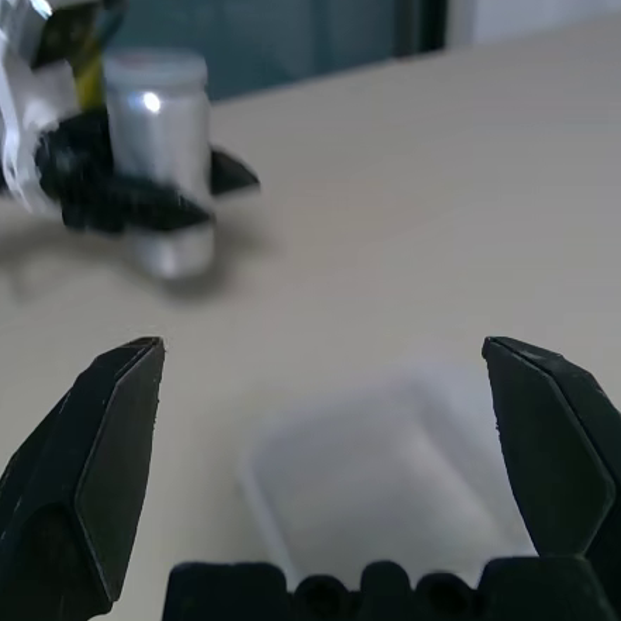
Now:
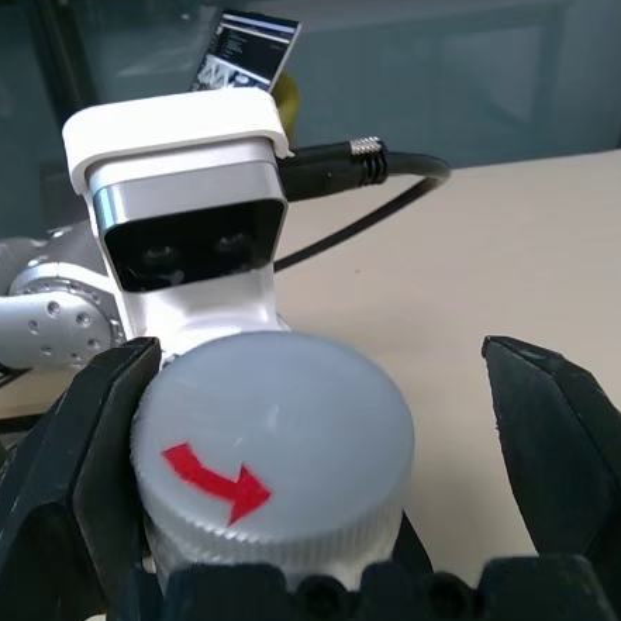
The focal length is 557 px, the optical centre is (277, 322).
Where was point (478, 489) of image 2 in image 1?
[333, 282]
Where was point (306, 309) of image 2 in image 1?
hidden
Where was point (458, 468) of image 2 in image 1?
[315, 274]
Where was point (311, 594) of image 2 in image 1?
on the gripper
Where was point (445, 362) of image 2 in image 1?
[285, 216]
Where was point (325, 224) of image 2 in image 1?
hidden
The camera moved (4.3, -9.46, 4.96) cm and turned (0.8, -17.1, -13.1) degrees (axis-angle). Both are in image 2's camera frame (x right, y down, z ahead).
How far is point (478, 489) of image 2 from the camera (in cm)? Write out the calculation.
In image 1: (333, 282)
Lens distortion: small
Without the rotation = (333, 282) rotated by (-0.8, 17.1, 13.1) degrees = (518, 322)
Disparity in y = 322 - 489 = -167 px
Pixels from centre = 322 - 322 = 0 px
Depth = (focal length * move down - pixels from centre * move ahead) / disparity = (557 * (-9.46) - 0 * 4.96) / (-167) = (-5269.22 - 0) / (-167) = -5269.22 / (-167) = 31.6 cm
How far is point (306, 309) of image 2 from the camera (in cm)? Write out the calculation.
In image 1: hidden, so can't triangulate
Depth by eye ~ 48.3 cm
